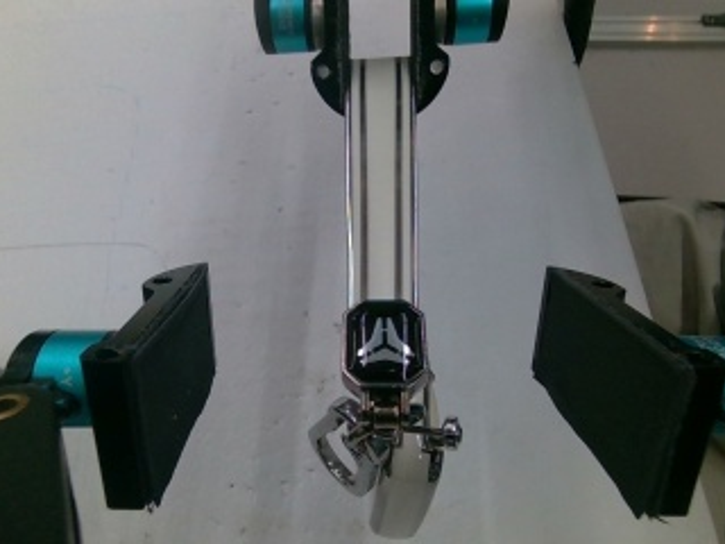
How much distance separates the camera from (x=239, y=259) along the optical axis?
28.4 centimetres

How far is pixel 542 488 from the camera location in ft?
0.769

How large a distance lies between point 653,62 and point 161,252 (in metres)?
1.102

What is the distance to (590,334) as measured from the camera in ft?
0.308

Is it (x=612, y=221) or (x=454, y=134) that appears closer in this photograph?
(x=612, y=221)

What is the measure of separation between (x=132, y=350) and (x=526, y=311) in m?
0.233

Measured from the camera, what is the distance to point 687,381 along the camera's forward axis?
72mm

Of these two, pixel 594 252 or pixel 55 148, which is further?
pixel 55 148

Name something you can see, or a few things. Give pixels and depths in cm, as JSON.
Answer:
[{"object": "metal strap", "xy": [381, 205], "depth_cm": 11.6}]

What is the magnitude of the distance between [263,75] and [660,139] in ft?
2.934

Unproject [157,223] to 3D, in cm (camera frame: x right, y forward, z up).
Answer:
(-12.7, 29.4, 3.0)

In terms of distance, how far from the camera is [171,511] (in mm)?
229

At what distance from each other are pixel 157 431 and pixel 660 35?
1.235 meters

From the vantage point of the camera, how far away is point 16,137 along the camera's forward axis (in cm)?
32.3

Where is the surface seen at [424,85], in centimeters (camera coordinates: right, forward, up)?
(1.6, 12.9, 4.9)

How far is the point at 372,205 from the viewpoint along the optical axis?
116mm

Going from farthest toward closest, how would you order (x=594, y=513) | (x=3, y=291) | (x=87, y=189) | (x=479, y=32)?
(x=87, y=189)
(x=3, y=291)
(x=594, y=513)
(x=479, y=32)

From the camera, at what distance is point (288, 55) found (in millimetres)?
349
